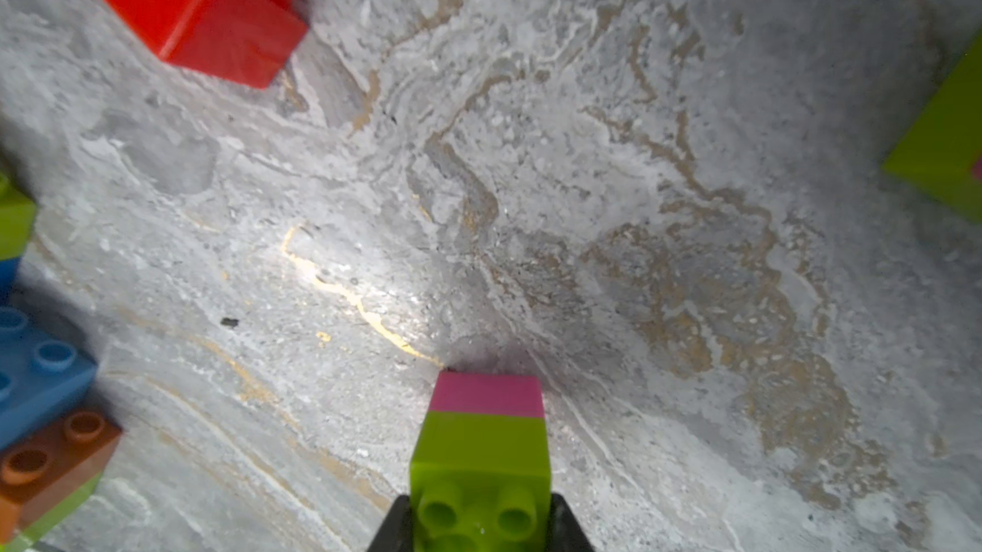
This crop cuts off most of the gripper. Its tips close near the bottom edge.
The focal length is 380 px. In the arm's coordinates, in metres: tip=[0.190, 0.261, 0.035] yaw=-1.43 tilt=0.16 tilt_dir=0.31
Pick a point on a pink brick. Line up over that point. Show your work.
Pink brick: pixel (482, 394)
Where the gripper would land: (485, 518)
Offset right in the image ~ -0.001 m
Offset up in the image ~ 0.022 m
Image right, in the arm's axes = (cos(yaw), sin(yaw)) = (cos(-1.43), sin(-1.43)) = (0.140, -0.990)
Image up, in the arm's axes = (-sin(yaw), cos(yaw)) = (0.990, 0.140)
Move = offset right * image right + offset up * image up = -0.001 * (0.140, -0.990) + 0.022 * (0.990, 0.140) = (0.022, 0.004) m
Target = tip + move = (0.190, 0.261) + (0.022, 0.004) = (0.212, 0.265) m
Distance to move = sqrt(0.022**2 + 0.004**2) = 0.022 m
Lined up before moving (within 0.02 m)? 0.022 >= 0.02, so no
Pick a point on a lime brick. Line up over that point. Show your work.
Lime brick: pixel (478, 467)
Where the gripper would land: (485, 518)
Offset right in the image ~ -0.001 m
Offset up in the image ~ 0.020 m
Image right, in the arm's axes = (cos(yaw), sin(yaw)) = (cos(-1.43), sin(-1.43)) = (0.140, -0.990)
Image up, in the arm's axes = (-sin(yaw), cos(yaw)) = (0.990, 0.140)
Move = offset right * image right + offset up * image up = -0.001 * (0.140, -0.990) + 0.020 * (0.990, 0.140) = (0.020, 0.004) m
Target = tip + move = (0.190, 0.261) + (0.020, 0.004) = (0.210, 0.265) m
Distance to move = sqrt(0.020**2 + 0.004**2) = 0.02040 m
Lined up before moving (within 0.02 m)? 0.02040 >= 0.02, so no
